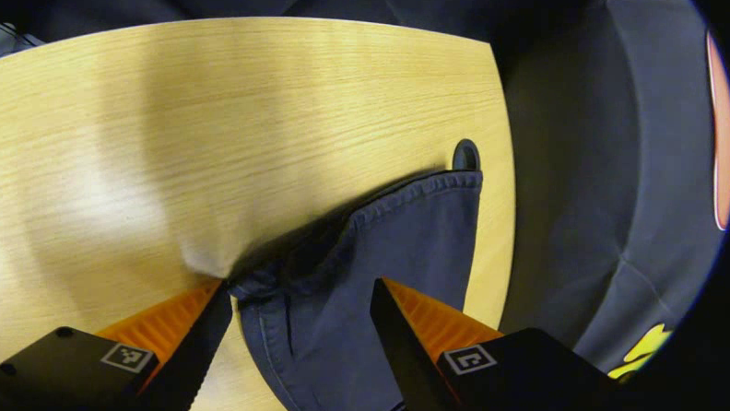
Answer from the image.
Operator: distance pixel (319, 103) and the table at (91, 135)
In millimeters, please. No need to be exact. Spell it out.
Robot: one hundred thirty-six millimetres
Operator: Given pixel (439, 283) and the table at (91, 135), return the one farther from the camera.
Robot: pixel (439, 283)
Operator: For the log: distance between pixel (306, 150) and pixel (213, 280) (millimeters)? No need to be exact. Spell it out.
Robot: one hundred four millimetres
